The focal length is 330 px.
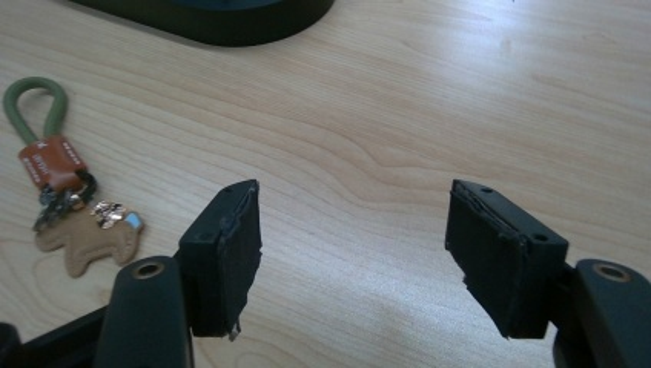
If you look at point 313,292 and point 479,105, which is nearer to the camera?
point 313,292

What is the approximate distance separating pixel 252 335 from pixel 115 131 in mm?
159

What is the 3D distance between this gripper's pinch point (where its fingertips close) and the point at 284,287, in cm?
7.1

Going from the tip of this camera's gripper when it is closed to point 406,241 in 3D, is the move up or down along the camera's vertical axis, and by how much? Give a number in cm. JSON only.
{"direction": "down", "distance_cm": 2.3}

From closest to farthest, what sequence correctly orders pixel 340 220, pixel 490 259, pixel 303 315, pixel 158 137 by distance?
pixel 490 259
pixel 303 315
pixel 340 220
pixel 158 137

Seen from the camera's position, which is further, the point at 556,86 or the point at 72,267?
the point at 556,86

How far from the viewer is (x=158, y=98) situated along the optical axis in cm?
22.7

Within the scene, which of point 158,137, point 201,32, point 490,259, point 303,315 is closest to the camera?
point 490,259

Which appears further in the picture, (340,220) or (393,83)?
(393,83)

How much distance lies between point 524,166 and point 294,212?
0.133 meters

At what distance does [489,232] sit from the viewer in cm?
7.9

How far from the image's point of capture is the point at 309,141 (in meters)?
0.204

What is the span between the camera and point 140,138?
21.0 centimetres

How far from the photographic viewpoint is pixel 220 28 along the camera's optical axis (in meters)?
0.239

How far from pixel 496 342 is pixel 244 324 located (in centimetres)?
11.3

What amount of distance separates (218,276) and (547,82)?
0.245 metres

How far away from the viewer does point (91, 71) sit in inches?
9.64

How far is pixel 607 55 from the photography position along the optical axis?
0.758ft

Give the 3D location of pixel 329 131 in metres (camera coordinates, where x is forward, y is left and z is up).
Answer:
(0.207, -0.003, 0.033)

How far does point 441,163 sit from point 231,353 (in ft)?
0.482

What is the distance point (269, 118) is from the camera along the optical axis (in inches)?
8.45

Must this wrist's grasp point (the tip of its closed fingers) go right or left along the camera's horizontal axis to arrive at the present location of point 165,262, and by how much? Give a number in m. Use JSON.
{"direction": "left", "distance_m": 0.041}

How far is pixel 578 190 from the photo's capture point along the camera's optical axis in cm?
18.0

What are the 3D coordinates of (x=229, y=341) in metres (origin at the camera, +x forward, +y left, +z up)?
(0.148, 0.042, -0.070)

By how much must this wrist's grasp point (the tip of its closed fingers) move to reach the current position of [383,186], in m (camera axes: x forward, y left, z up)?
(0.074, -0.024, 0.005)

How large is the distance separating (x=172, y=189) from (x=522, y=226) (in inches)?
6.95

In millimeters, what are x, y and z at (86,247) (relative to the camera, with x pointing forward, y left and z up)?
(172, 124, -33)
